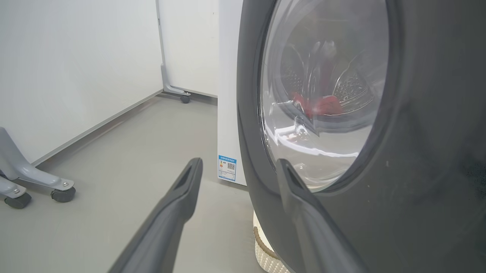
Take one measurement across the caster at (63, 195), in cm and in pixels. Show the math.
Real size ≈ 6.8 cm
Opposite edges: (51, 197), (74, 194)
Apparent size = √((74 − 51)² + (197 − 194)²) = 23 px
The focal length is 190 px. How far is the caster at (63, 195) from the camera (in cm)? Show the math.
Depth = focal length × real size ÷ apparent size = 190 × 6.8 ÷ 23 = 56.2 cm
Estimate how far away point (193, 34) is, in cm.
96.3
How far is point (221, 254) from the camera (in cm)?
47.0
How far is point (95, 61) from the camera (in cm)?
75.6
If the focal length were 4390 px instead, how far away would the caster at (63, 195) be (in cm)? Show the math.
Depth = focal length × real size ÷ apparent size = 4390 × 6.8 ÷ 23 = 1297.9 cm
